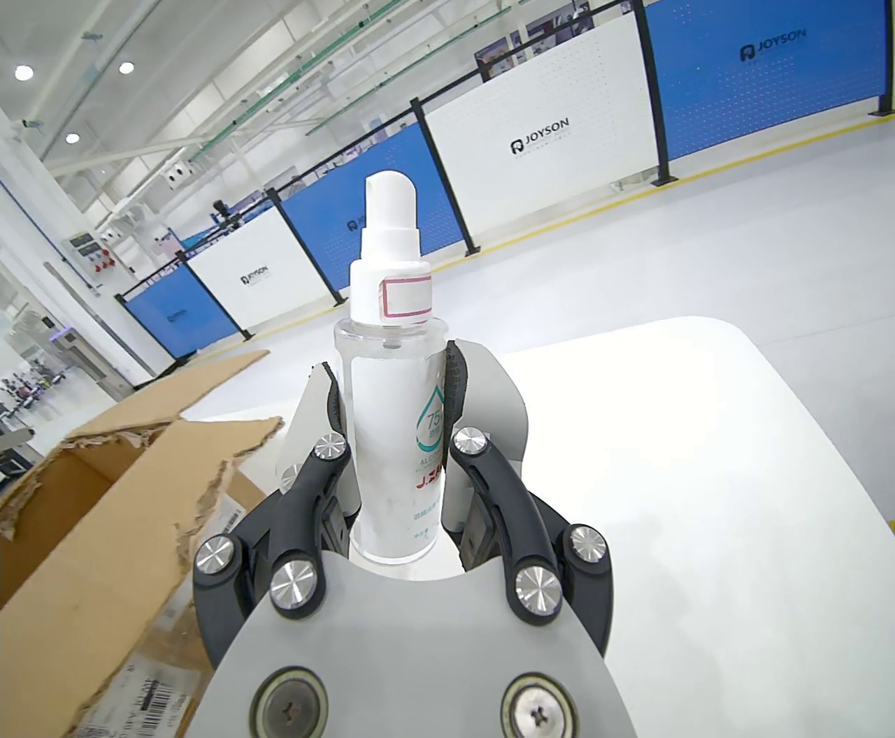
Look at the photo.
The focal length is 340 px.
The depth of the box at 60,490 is 0.387 meters.
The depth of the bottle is 0.097 meters.
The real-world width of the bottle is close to 0.032 meters.
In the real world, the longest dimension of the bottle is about 0.129 meters.
